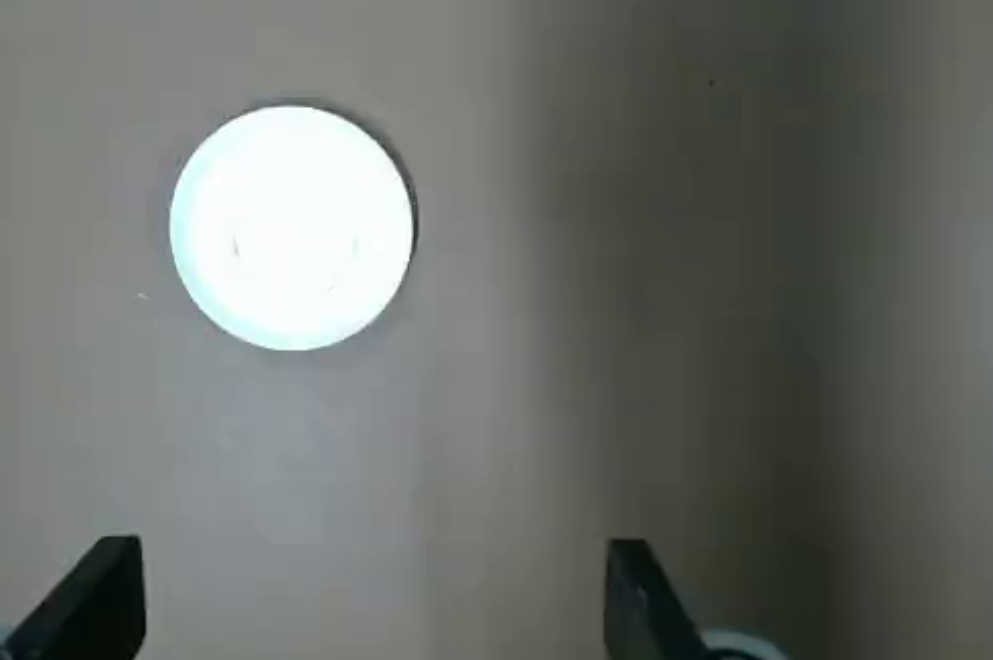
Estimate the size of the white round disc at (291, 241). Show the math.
True size ≈ 18.5 cm
Edge pixels: (291, 106), (291, 349)
Size in pixels = 349 - 106 = 243 px
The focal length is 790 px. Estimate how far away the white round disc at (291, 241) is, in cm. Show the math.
Depth = focal length * true size / size in pixels = 790 * 18.5 / 243 = 60.1 cm
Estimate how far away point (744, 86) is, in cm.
59.7
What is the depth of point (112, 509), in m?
0.640
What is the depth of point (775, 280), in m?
0.613
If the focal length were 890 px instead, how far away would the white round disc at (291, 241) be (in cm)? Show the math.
Depth = focal length * true size / size in pixels = 890 * 18.5 / 243 = 67.8 cm
